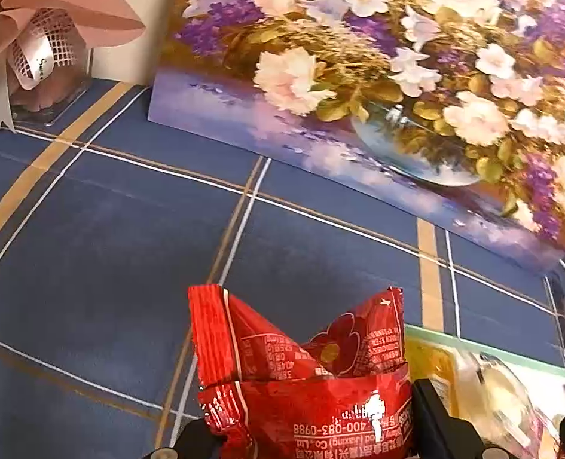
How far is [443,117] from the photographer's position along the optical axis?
357mm

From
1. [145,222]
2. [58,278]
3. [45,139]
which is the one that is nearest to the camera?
[58,278]

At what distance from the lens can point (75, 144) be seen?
357 mm

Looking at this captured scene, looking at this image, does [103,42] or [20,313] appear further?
[103,42]

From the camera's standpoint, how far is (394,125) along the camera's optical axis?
37.3 centimetres

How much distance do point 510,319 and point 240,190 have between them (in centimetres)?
34.1

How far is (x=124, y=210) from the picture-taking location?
12.47 inches

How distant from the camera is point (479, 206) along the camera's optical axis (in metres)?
0.41

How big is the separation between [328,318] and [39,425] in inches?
9.57

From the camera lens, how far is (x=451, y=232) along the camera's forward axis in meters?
0.43

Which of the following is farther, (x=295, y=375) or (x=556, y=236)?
(x=556, y=236)

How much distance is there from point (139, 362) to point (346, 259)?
0.21 m

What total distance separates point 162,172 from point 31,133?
0.19 metres

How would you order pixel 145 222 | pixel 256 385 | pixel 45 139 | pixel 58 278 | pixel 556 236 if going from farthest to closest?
pixel 556 236, pixel 45 139, pixel 145 222, pixel 58 278, pixel 256 385

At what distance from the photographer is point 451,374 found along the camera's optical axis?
23.9 cm

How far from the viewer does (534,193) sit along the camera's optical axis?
14.88 inches

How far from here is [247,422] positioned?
8.0 cm

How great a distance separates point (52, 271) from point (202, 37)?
0.27 meters

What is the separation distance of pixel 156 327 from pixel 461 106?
36.0 centimetres

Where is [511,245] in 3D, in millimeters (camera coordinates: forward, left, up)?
(425, -305, -11)

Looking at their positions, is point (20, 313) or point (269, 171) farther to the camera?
point (269, 171)

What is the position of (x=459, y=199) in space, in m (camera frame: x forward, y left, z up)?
(0.406, -0.210, 0.042)

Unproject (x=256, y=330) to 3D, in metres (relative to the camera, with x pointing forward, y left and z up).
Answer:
(0.090, 0.007, -0.025)
